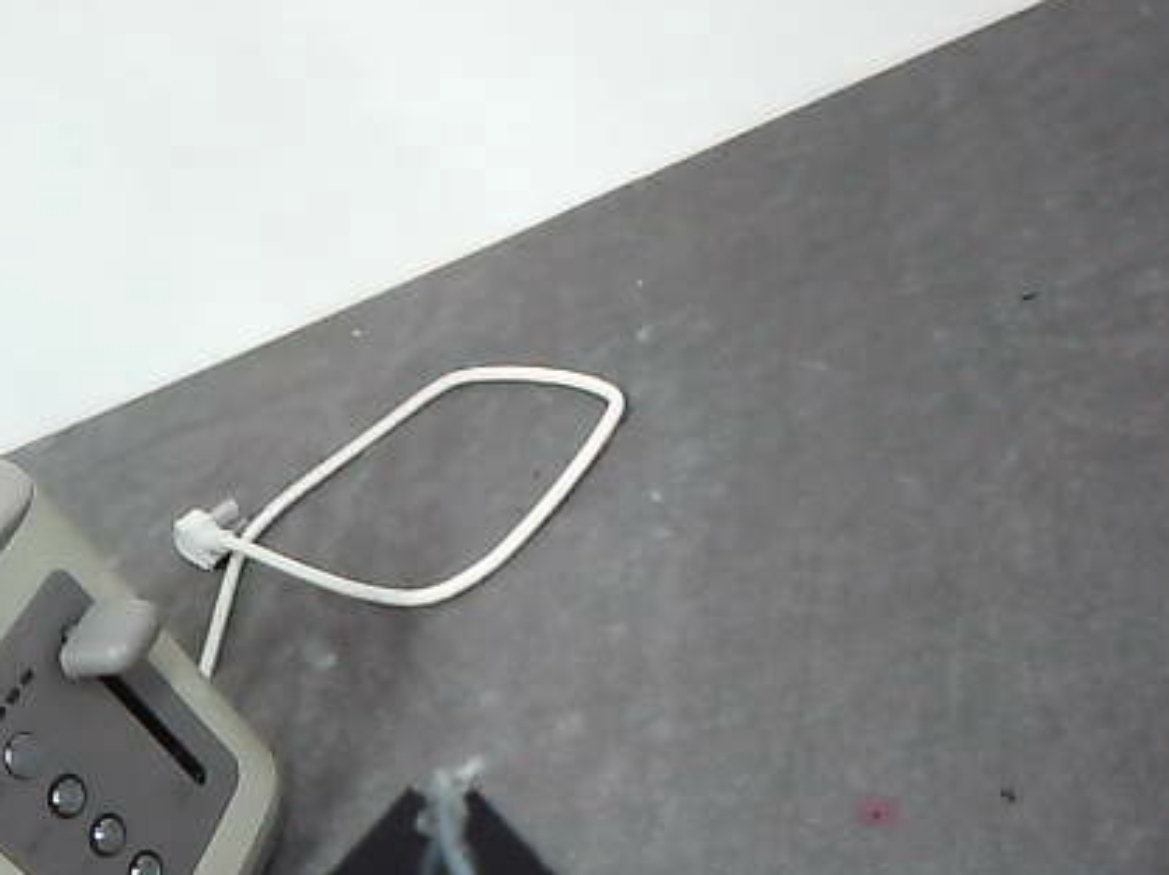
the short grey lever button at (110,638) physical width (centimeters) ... 3.3
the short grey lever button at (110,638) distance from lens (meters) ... 0.388
